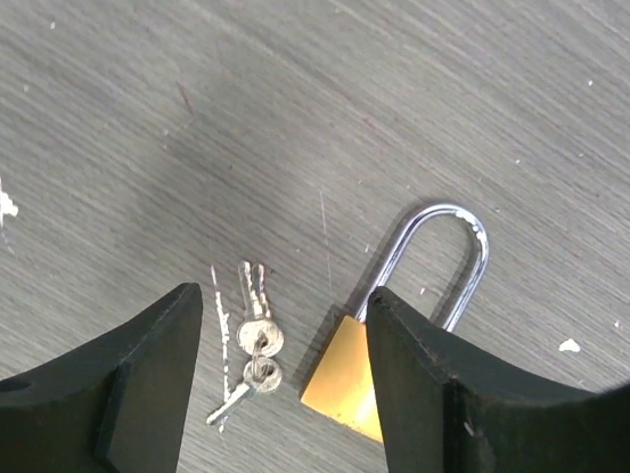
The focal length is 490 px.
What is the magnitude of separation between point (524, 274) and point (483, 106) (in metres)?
0.08

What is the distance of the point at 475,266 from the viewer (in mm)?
244

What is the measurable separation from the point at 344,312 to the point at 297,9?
0.14 metres

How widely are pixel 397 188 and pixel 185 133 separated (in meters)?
0.10

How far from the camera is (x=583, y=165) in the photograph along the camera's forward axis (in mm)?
249

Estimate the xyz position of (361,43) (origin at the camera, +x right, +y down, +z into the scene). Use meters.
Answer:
(0.021, -0.089, 0.230)

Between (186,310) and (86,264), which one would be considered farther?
(86,264)

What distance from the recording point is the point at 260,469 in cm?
23.7

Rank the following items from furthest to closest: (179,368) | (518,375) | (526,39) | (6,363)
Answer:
(526,39) > (6,363) > (179,368) > (518,375)

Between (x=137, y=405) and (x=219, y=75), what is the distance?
17.2 centimetres

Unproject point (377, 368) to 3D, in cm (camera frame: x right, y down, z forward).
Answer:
(1.6, 3.5, 13.2)

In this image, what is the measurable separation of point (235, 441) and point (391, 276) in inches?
4.30

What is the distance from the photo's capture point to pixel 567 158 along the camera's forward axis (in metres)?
0.25

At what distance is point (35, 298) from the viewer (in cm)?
21.8

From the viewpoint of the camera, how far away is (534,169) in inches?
9.66

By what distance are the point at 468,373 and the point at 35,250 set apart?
20.4cm

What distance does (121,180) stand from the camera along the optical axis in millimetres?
220

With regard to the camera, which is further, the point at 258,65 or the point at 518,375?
the point at 258,65

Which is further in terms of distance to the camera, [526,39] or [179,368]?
[526,39]

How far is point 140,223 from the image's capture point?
0.22 meters

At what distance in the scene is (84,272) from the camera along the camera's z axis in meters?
0.22

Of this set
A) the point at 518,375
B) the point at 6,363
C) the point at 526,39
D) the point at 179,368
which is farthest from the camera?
the point at 526,39

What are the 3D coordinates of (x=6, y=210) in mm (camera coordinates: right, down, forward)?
(-139, -12, 214)
